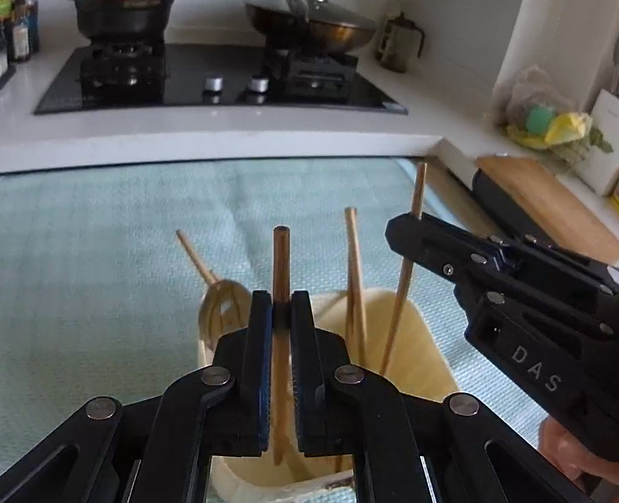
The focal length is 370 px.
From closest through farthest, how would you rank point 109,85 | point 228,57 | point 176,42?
1. point 109,85
2. point 228,57
3. point 176,42

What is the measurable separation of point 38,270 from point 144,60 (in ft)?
1.60

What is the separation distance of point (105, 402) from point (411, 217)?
14.5 cm

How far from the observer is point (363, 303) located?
27.6 cm

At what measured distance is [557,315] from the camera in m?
0.10

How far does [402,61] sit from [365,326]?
41.07 inches

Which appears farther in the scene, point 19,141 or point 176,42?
point 176,42

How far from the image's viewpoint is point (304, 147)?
608 millimetres

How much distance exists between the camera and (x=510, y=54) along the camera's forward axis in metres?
0.73

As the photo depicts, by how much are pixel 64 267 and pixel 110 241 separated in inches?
2.66

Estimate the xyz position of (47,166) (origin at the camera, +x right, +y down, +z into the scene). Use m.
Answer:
(-0.393, -0.119, 0.447)

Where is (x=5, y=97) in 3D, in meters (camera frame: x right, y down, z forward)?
(-0.580, -0.278, 0.487)

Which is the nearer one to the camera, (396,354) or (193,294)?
(396,354)

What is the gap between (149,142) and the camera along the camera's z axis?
49.8cm

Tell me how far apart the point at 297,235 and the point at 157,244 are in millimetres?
182

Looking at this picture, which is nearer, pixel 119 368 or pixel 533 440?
pixel 119 368

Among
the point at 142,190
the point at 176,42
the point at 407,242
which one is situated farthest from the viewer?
the point at 176,42

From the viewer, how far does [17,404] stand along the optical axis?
23.9 cm

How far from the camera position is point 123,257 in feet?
1.30

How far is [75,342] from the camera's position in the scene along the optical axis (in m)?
0.30

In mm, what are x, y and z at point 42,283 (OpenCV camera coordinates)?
(-293, 45, 336)

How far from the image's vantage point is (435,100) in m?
0.90

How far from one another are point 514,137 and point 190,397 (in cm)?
98.0
